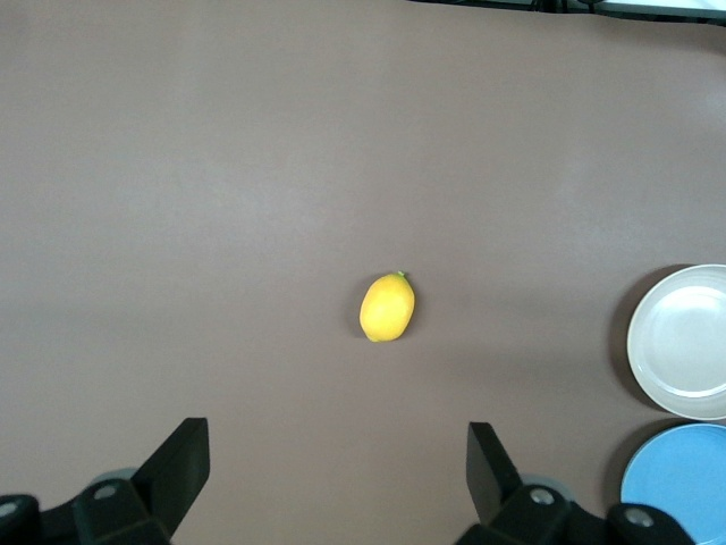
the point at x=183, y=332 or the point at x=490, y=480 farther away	the point at x=183, y=332
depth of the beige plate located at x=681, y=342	55.4 centimetres
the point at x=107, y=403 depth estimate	60.9 centimetres
